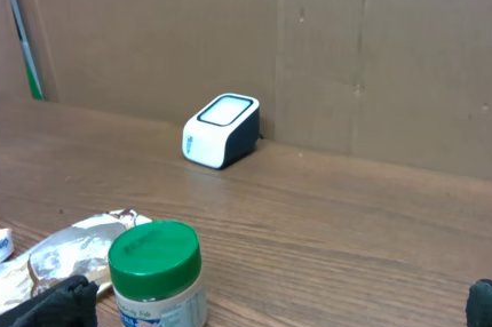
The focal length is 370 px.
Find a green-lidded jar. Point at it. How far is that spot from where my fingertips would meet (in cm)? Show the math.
Where the fingertips would meet: at (289, 296), depth ≈ 9.5 cm
Green-lidded jar: at (155, 260), depth ≈ 26.4 cm
Forward = object depth - fingertip depth = 26.4 - 9.5 = 16.9 cm
Right of the fingertips ≈ -9.6 cm
Down from the fingertips ≈ 3.6 cm
Straight-line distance = √(forward² + right² + down²) = √(16.9² + (-9.6)² + 3.6²) = 19.8 cm
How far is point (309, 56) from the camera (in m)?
0.619
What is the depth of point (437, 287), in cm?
35.9
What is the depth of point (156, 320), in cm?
26.6
